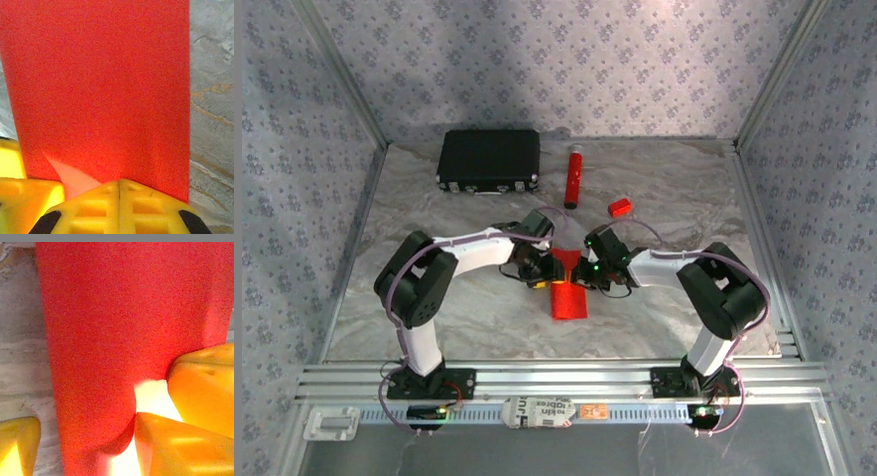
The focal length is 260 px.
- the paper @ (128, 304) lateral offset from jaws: right 1.4 cm
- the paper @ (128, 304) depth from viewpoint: 8.2 cm
